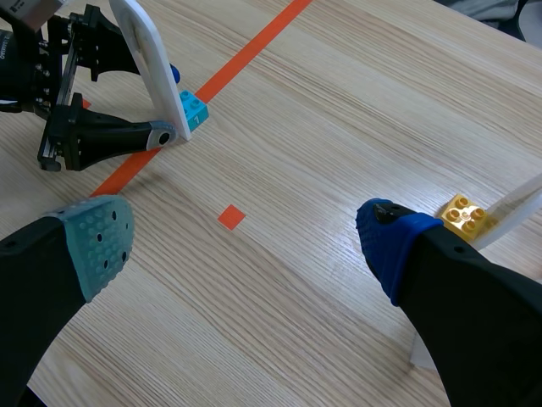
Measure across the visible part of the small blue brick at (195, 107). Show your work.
True size ~ 3.5 cm
Endpoints: (190, 92), (200, 123)
Size in pixels = sqrt((200 - 190)**2 + (123 - 92)**2) = 33 px
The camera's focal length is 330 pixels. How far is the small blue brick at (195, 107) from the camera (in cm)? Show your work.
Distance from the camera = focal length * true size / size in pixels = 330 * 3.5 / 33 = 35.0 cm
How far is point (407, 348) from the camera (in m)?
0.277
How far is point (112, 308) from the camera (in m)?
0.285
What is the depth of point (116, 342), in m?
0.275
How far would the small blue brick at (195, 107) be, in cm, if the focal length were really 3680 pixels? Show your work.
Distance from the camera = focal length * true size / size in pixels = 3680 * 3.5 / 33 = 390.3 cm
